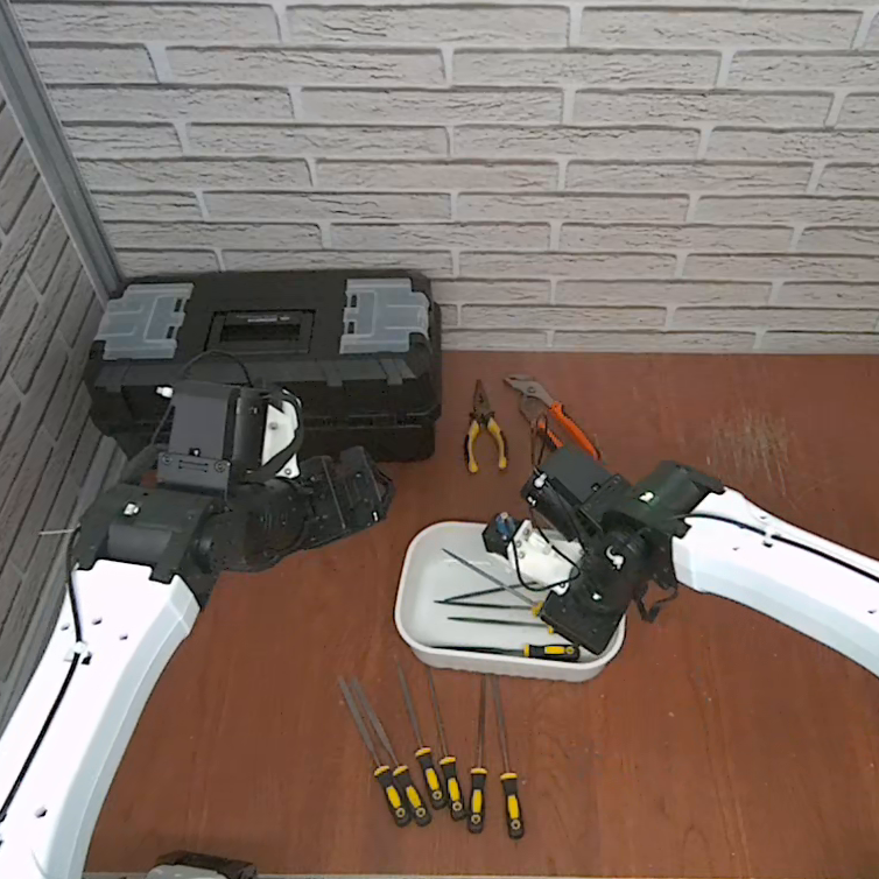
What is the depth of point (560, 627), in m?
0.740
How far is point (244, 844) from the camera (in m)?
0.821
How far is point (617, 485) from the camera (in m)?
0.679
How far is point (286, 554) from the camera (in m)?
0.661
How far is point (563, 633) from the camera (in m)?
0.751
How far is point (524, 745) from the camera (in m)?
0.876
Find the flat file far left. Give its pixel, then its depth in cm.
(387, 779), 84.8 cm
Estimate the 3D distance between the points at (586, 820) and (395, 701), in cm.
23.2
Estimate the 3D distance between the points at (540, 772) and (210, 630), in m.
0.403
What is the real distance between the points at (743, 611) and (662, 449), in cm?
56.0
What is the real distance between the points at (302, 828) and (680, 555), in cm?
50.3
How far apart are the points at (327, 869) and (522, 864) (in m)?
0.187
